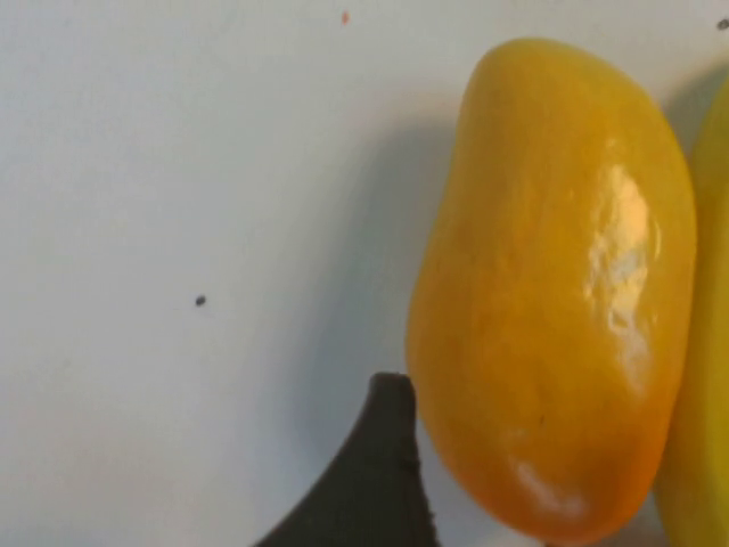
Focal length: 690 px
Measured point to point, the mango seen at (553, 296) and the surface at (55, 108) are 0.17 m apart.
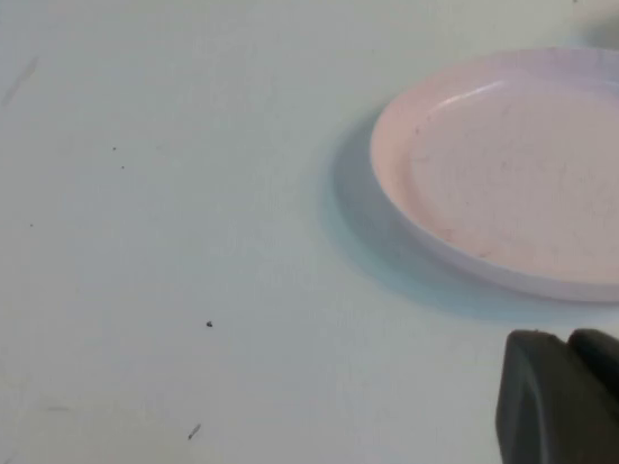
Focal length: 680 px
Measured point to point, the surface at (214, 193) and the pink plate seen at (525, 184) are 0.16 m apart.
